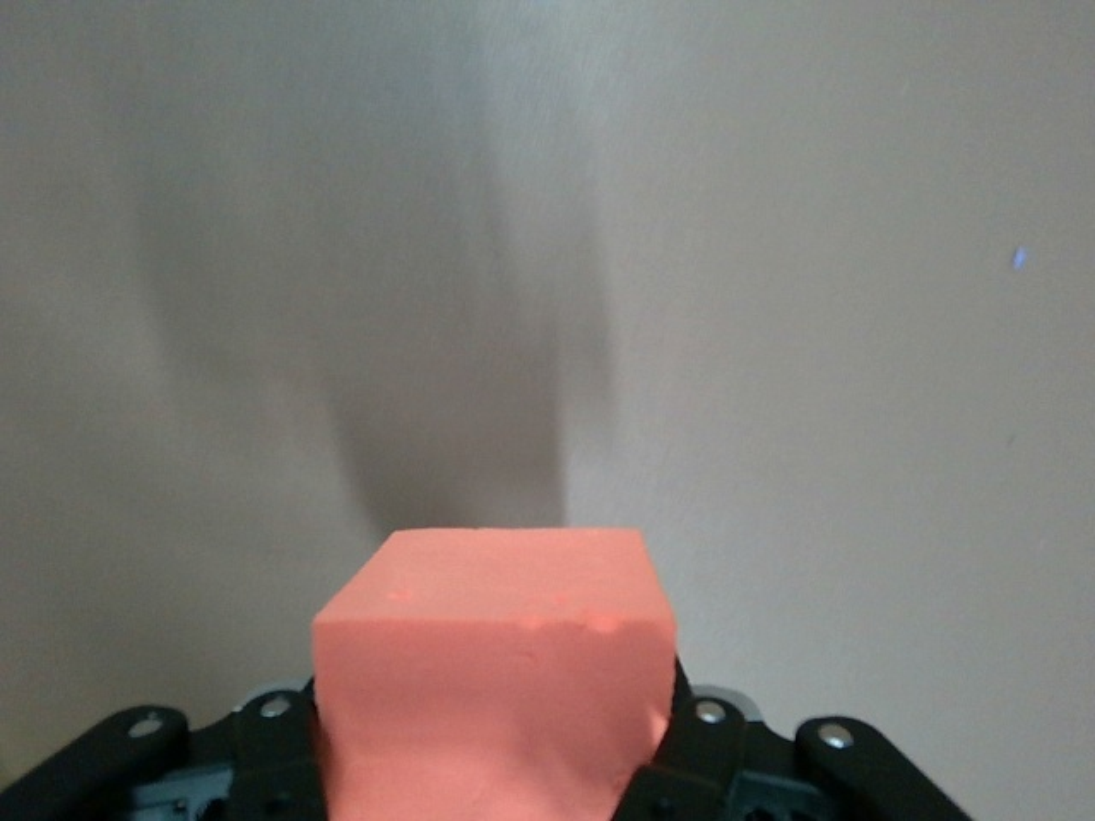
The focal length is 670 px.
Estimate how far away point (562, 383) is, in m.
0.230
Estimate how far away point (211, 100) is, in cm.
20.9
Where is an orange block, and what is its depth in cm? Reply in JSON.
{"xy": [497, 662], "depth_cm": 11.1}
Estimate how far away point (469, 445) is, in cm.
23.1
